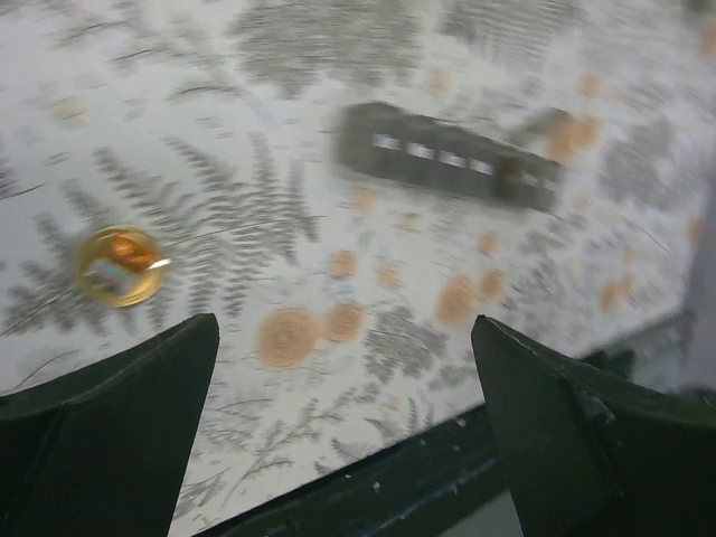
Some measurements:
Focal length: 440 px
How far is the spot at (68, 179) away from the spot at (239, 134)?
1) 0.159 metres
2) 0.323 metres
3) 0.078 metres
3
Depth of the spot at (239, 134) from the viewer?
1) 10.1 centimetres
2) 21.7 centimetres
2
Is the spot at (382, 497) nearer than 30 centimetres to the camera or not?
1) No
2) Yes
1
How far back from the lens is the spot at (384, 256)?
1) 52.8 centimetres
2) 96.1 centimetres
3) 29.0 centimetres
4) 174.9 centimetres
3
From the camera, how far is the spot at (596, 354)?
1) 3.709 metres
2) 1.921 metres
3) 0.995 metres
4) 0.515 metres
4
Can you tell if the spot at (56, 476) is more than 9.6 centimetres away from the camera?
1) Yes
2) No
2
